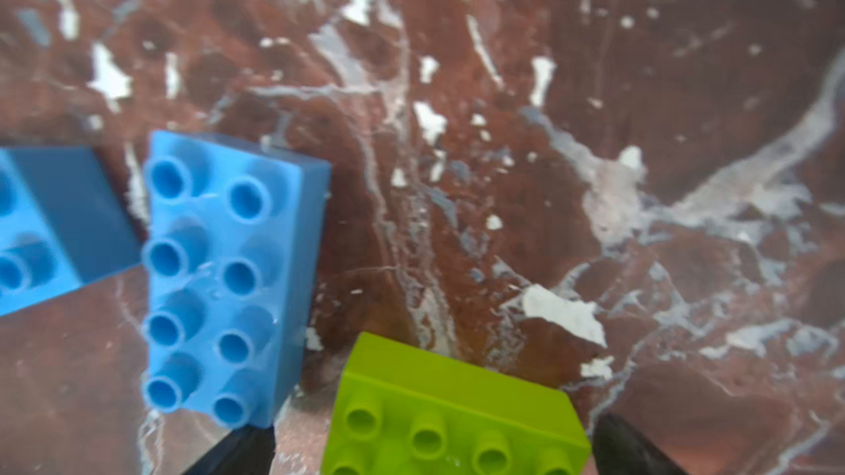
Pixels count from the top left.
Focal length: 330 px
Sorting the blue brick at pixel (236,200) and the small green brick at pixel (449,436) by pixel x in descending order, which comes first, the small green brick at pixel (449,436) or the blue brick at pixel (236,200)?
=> The small green brick
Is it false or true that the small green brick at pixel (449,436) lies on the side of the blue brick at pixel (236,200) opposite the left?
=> True
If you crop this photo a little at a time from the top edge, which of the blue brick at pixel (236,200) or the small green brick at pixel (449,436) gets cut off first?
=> The blue brick
